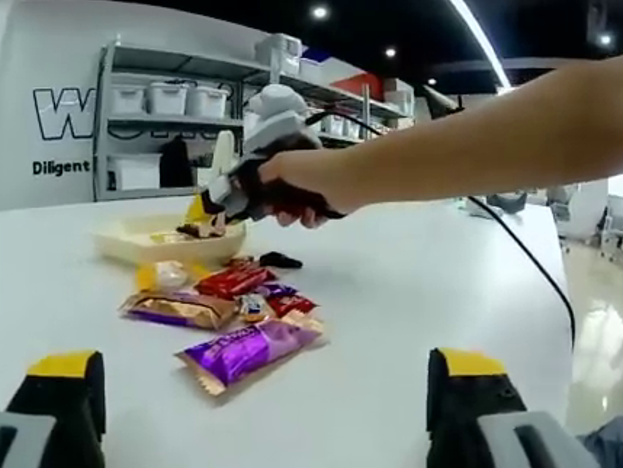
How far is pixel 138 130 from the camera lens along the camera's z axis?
2273 millimetres

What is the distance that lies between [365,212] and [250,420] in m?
0.72

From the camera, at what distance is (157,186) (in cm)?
211.0

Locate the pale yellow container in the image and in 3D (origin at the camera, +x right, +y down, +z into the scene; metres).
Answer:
[132,246], at (-0.184, 0.015, 0.279)

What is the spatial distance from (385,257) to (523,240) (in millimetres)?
366

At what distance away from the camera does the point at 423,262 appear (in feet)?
1.26

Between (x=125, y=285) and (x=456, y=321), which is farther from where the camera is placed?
(x=125, y=285)

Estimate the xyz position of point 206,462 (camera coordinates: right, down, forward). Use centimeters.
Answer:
(-3.7, 9.2, 9.2)

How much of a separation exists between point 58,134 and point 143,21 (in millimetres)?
1357

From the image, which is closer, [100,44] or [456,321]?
[456,321]

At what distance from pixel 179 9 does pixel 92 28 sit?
0.95m

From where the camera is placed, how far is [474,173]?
222 mm

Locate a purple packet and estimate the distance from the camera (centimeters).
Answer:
(249, 353), 15.4 centimeters

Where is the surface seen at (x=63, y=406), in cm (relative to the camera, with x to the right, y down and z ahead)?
(-6.6, 5.0, 5.4)

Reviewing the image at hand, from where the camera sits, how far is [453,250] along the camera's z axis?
0.44 metres

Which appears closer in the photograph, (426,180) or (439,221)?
(426,180)

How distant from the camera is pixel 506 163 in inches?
8.08

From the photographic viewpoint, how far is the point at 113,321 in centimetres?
18.4

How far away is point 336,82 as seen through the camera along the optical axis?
12.820 ft
